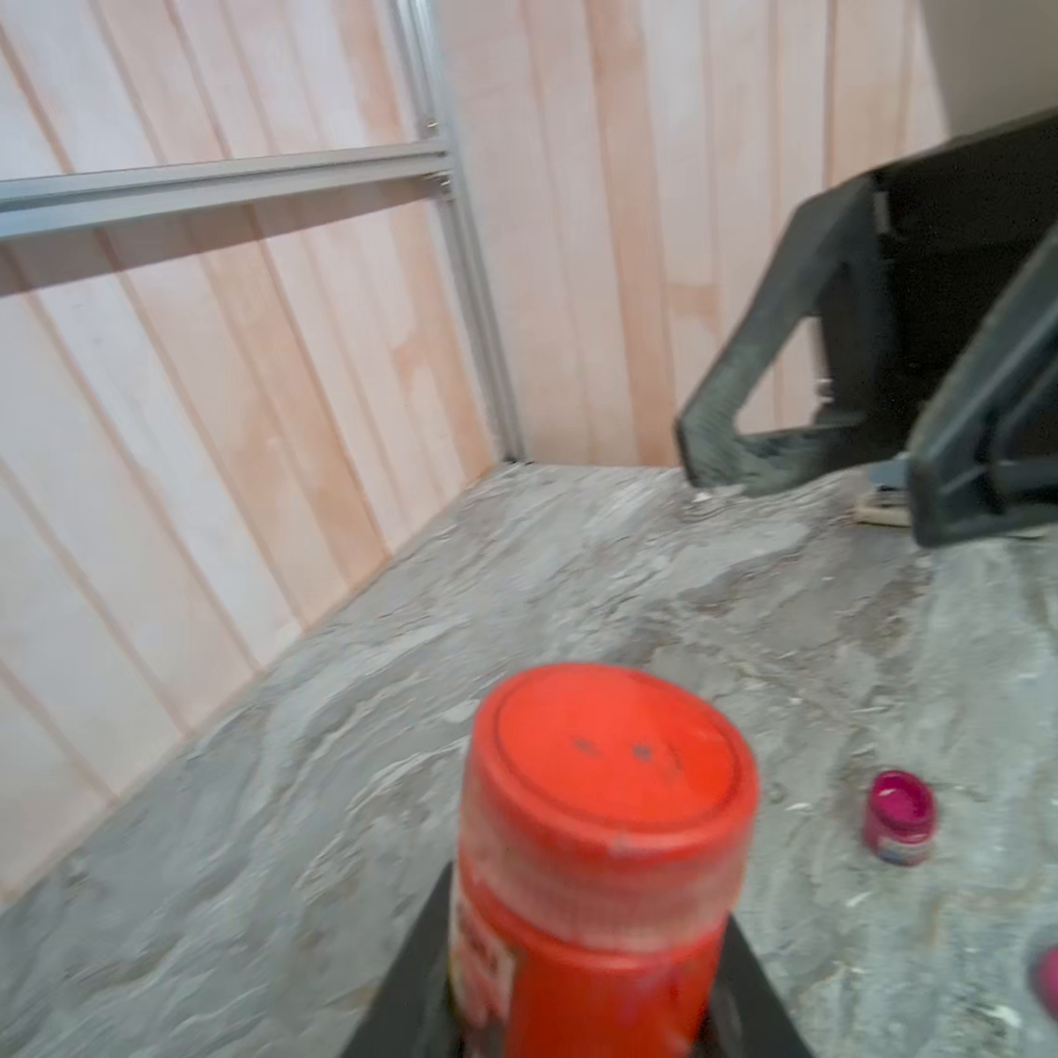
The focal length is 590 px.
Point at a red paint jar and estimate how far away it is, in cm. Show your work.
Location: (612, 773)
Opposite edges: (458, 851), (740, 881)
Size in the image = sqrt((740 - 458)^2 + (881 - 851)^2) = 284 px
Actual size ≈ 2.9 cm
Depth = focal length * actual size / size in the image = 590 * 2.9 / 284 = 6.0 cm
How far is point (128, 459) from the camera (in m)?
0.455
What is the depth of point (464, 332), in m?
0.778
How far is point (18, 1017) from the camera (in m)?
0.335
